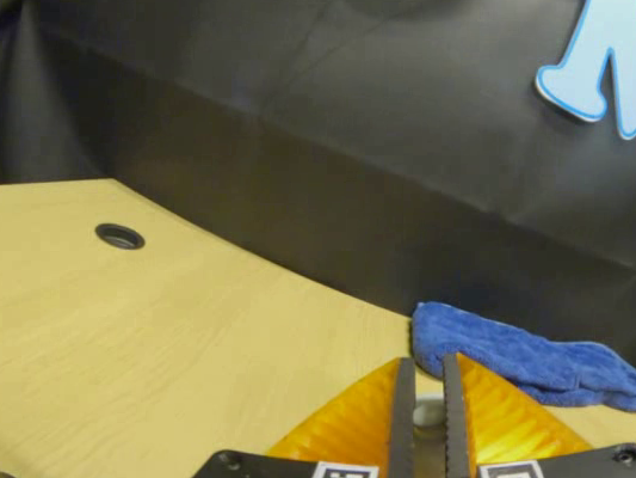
- the spot at [168, 145] vs the spot at [498, 91] closest: The spot at [498, 91]
- camera depth of the spot at [199, 244]: 46 centimeters
- viewer distance to the spot at [493, 118]: 42 centimeters
- depth to the spot at [383, 55]: 41 centimeters
- distance from the spot at [199, 244] to the spot at [548, 296]: 47 centimeters
- depth reading for the spot at [548, 296]: 45 centimeters
